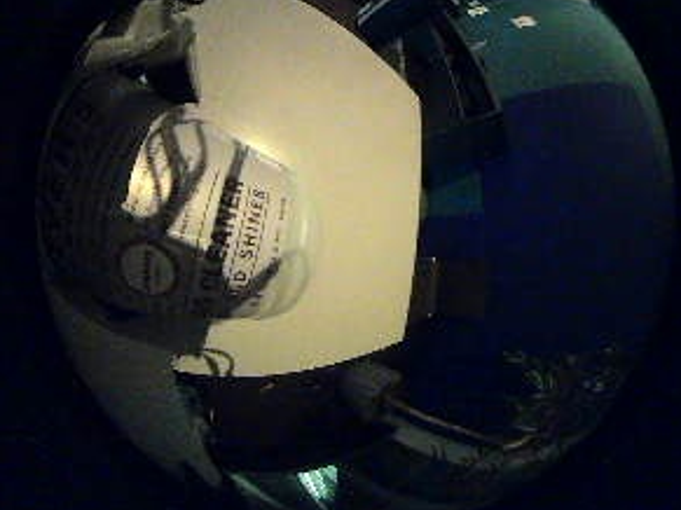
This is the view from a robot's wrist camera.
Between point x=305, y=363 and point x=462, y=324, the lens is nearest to point x=305, y=363.
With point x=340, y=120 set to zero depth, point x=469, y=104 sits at 46.7 cm.
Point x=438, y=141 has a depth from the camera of 79.9 cm.
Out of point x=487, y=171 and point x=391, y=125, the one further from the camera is point x=487, y=171.
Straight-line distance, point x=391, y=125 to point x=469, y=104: 115.1 cm.
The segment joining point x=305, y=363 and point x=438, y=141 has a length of 118.6 cm.
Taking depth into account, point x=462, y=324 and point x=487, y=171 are 118.0 cm apart.
